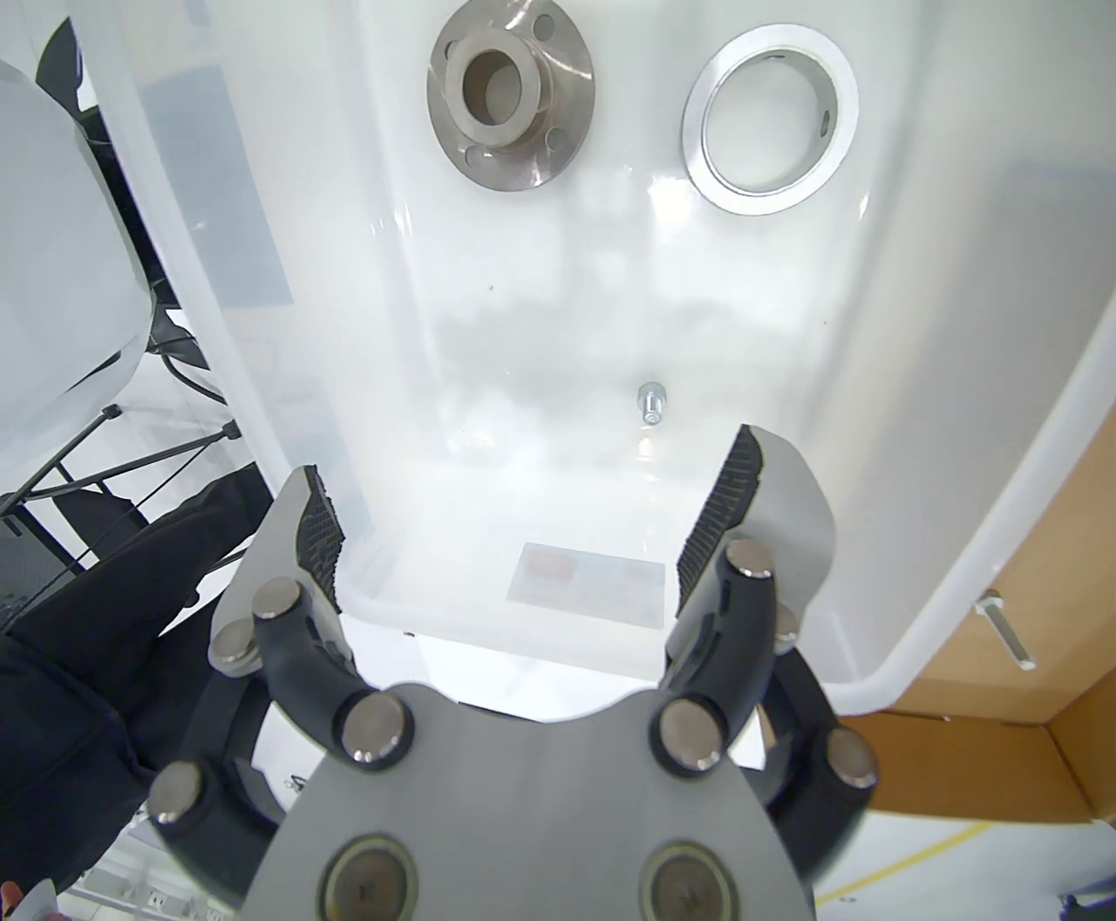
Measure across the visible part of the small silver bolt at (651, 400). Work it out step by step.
Actual size: about 2.0 cm
Edge pixels: (651, 382), (651, 426)
Size in pixels = 426 - 382 = 44 px
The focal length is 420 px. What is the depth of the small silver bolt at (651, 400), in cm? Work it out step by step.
Depth = focal length * actual size / size in pixels = 420 * 2.0 / 44 = 19.1 cm
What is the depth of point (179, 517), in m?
0.797
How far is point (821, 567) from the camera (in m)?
0.084
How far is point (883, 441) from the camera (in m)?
0.166
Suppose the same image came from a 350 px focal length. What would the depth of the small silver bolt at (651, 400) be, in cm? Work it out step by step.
Depth = focal length * actual size / size in pixels = 350 * 2.0 / 44 = 15.9 cm
